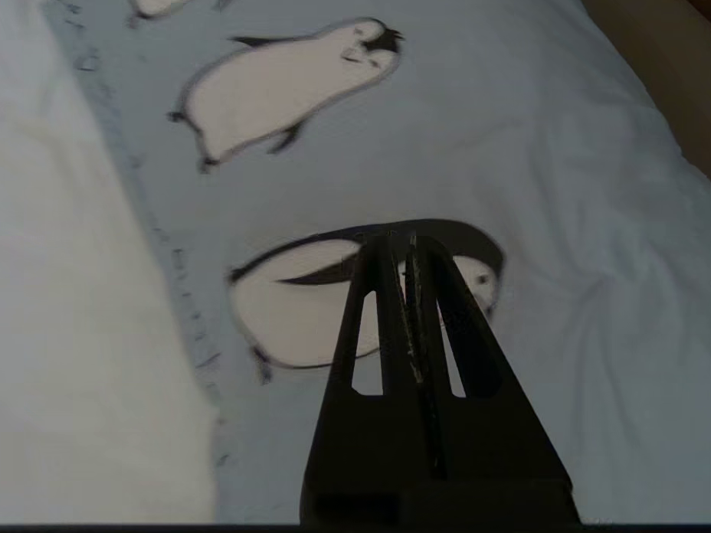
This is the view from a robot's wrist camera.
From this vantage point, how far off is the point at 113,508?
Somewhere near 31.3 cm.
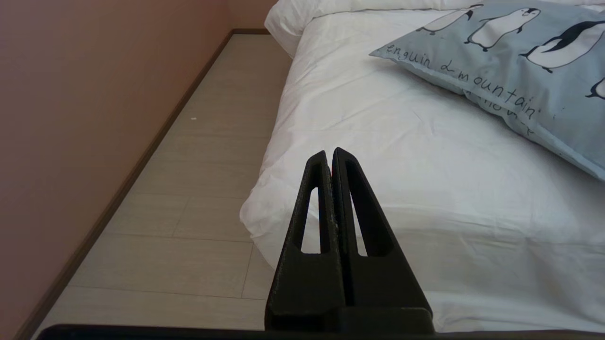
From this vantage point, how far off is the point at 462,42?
Somewhere near 56.3 cm.
